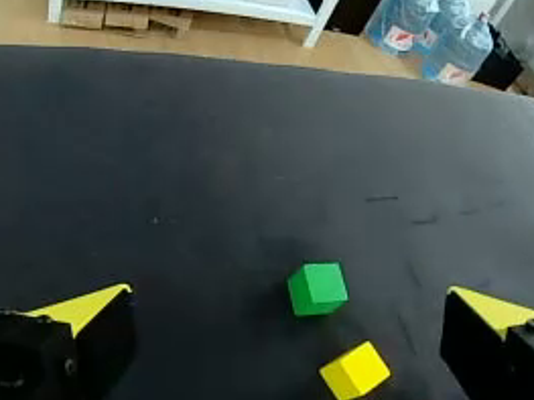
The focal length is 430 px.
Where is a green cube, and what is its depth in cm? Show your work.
Pixel: (319, 291)
Edge pixels: (289, 292), (344, 287)
Size in the image = √((344 - 289)² + (292 - 287)²) = 55 px
True size ≈ 3.9 cm
Distance = focal length × true size / size in the image = 430 × 3.9 / 55 = 30.5 cm
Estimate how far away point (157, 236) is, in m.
0.292
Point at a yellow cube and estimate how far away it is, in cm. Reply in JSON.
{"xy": [356, 372], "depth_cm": 24.9}
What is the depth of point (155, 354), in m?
0.237
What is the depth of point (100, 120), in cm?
33.5
